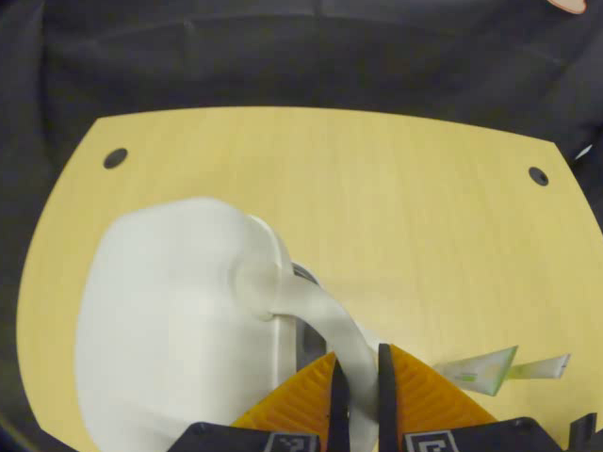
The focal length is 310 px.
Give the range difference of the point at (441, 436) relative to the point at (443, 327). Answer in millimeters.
-319mm

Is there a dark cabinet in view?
no

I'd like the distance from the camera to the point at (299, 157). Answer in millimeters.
550mm

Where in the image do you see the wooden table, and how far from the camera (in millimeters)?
(402, 207), 494mm

